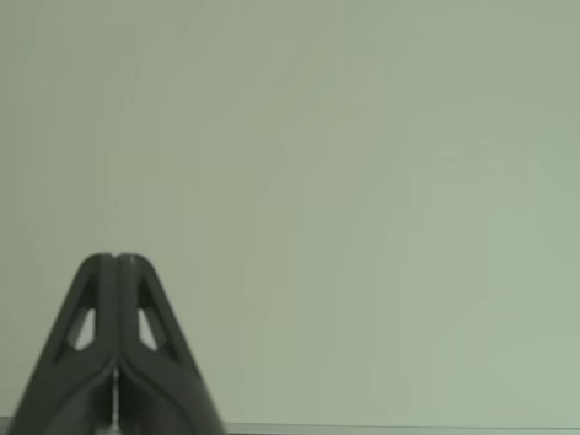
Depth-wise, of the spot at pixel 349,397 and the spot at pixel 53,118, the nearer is the spot at pixel 53,118.
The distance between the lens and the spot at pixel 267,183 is 64 centimeters.
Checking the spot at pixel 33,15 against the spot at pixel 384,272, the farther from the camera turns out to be the spot at pixel 384,272.
